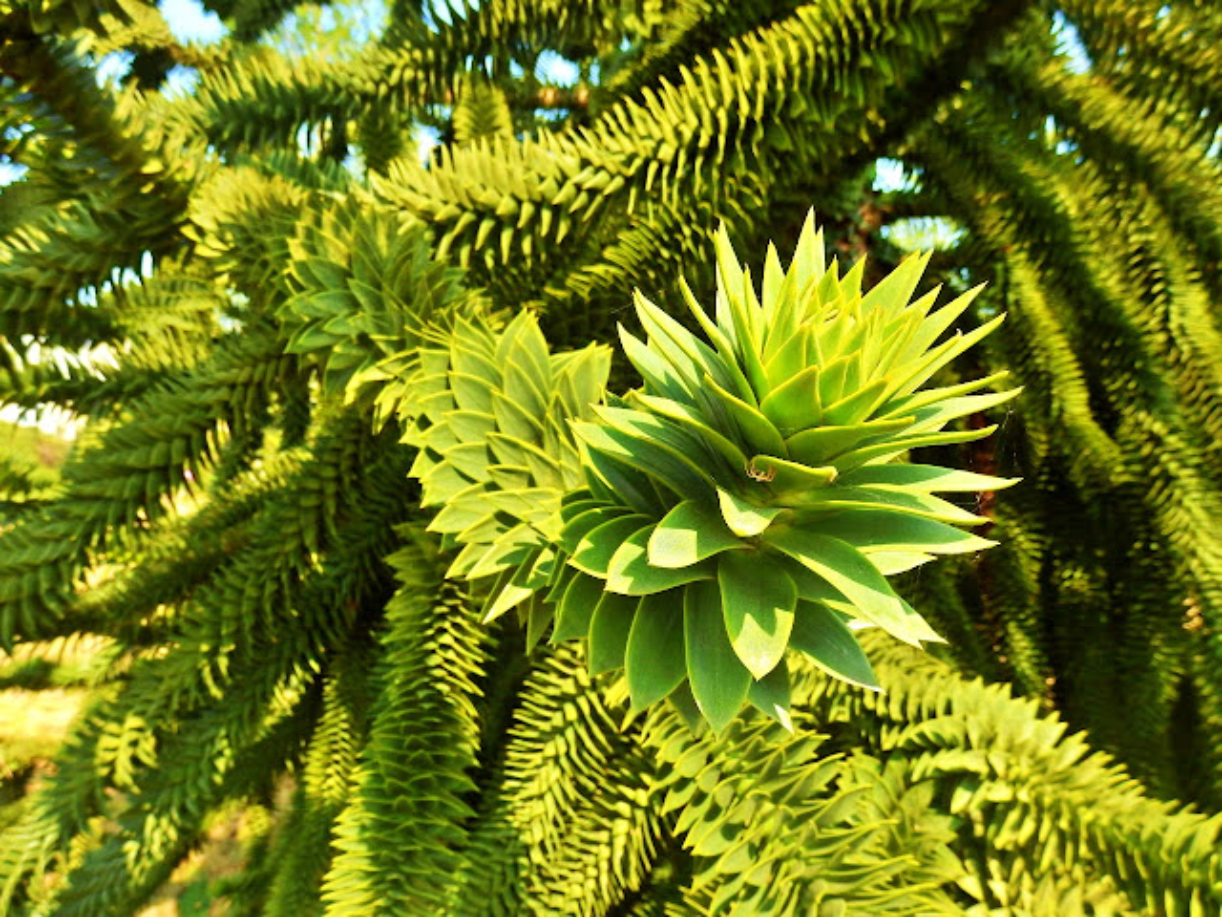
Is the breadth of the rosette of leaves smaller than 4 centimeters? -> Nope
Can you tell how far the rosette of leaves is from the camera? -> The rosette of leaves sits about 19.9 centimeters away.
